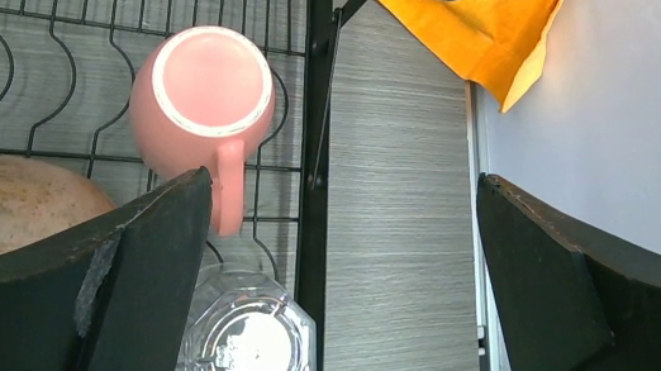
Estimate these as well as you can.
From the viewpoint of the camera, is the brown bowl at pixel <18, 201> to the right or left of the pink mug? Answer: Left.
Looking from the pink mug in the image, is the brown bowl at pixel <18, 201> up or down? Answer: Down.
